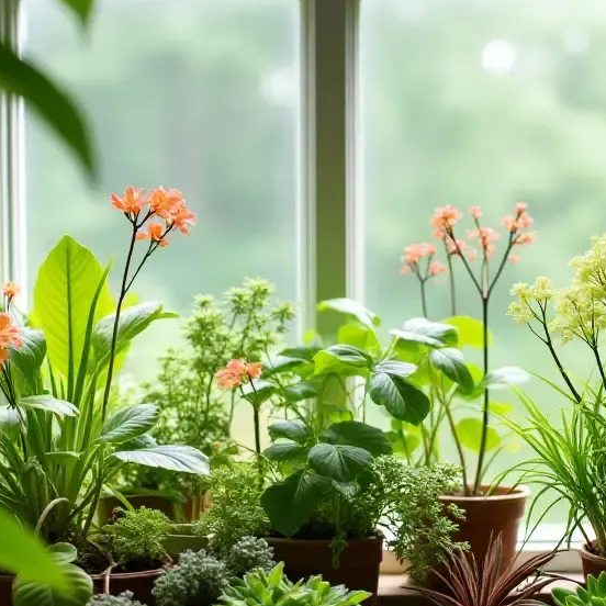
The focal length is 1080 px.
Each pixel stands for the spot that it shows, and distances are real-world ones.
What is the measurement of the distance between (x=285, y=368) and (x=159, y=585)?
0.36 meters

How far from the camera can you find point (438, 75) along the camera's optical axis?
1731 mm

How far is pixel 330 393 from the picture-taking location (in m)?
1.64

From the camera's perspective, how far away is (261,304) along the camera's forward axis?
1.55 metres

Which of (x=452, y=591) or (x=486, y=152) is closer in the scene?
(x=452, y=591)

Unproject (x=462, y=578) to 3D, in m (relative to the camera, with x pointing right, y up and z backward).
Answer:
(0.21, -0.36, -1.38)

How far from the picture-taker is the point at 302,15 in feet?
5.65

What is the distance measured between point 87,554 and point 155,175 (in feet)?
2.09

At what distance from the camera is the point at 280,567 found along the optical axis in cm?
124

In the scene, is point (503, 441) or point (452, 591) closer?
point (452, 591)

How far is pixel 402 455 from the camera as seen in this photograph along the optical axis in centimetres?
161

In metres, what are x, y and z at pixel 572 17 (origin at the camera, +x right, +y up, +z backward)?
(0.42, 0.45, -1.72)

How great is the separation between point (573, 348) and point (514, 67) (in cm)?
46

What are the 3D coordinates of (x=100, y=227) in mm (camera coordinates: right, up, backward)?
(-322, 118, -1750)

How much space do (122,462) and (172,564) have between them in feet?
0.56

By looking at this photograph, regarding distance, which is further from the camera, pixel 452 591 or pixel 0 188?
pixel 0 188

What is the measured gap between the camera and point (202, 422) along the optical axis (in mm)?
1572

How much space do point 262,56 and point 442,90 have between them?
29 cm

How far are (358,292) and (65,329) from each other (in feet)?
1.57

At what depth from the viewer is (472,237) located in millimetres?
1709

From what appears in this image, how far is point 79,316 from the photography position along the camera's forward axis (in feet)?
4.92
